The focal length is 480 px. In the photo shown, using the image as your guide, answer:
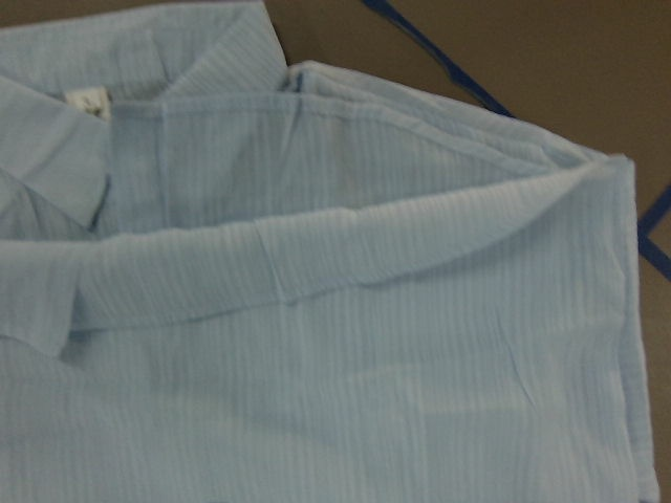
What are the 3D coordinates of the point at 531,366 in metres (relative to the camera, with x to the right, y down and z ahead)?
(0.116, 0.069, 0.288)

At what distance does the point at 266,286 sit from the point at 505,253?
0.14m

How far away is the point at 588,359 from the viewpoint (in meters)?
0.29

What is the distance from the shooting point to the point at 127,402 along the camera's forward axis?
0.29 meters

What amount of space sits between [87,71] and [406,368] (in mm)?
255

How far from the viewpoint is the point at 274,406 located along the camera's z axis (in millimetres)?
291

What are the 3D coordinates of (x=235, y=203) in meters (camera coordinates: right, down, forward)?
(-0.060, -0.027, 0.287)

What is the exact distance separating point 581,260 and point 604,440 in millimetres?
109

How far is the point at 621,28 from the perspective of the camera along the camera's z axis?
0.928 feet

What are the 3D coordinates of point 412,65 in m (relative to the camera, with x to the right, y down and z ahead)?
(0.044, -0.108, 0.285)

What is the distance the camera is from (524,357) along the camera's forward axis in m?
0.29

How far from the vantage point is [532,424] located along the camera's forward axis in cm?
28.8

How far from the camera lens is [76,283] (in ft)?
0.94

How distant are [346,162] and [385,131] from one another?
0.03 metres

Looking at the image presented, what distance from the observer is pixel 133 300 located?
0.29 metres

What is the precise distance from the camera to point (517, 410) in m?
0.29

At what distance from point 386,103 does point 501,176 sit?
8.1 cm

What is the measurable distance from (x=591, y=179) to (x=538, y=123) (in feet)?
0.15
